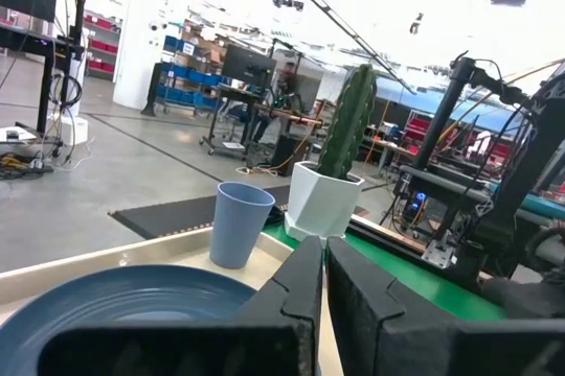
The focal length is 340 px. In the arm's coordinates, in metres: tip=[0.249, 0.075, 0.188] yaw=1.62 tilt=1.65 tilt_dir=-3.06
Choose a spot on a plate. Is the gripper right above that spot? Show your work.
Plate: pixel (112, 303)
Where the gripper would land: below the image
Gap right in the image ≈ -0.137 m
Gap up in the image ≈ 0.187 m
Image right, in the arm's axes = (cos(yaw), sin(yaw)) = (cos(1.62), sin(1.62)) = (-0.049, 0.999)
Image up, in the arm's axes = (-sin(yaw), cos(yaw)) = (-0.999, -0.049)
Move = gap right · image right + gap up · image up = -0.137 · (-0.049, 0.999) + 0.187 · (-0.999, -0.049) = (-0.180, -0.146) m
Goal = tip + move = (0.249, 0.075) + (-0.180, -0.146) = (0.069, -0.071) m
Distance to move = √((-0.180)² + (-0.146)²) = 0.232 m
Lined up (within 0.02 m)? 0.232 ≥ 0.02, so no
